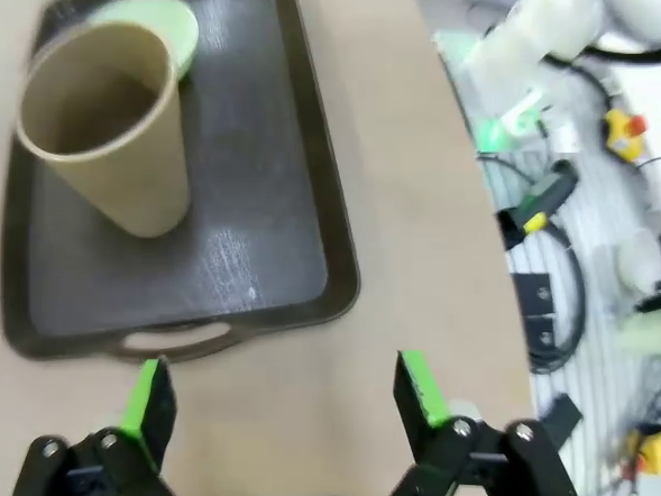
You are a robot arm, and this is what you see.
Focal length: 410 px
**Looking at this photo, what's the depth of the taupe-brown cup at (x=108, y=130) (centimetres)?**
24.6 cm

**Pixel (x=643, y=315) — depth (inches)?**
19.6 in

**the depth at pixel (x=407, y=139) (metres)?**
0.383 m

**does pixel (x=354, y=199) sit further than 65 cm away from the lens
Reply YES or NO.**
NO

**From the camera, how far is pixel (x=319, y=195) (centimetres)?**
34.0 cm

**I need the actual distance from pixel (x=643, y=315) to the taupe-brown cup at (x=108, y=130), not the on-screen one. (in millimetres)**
718 mm

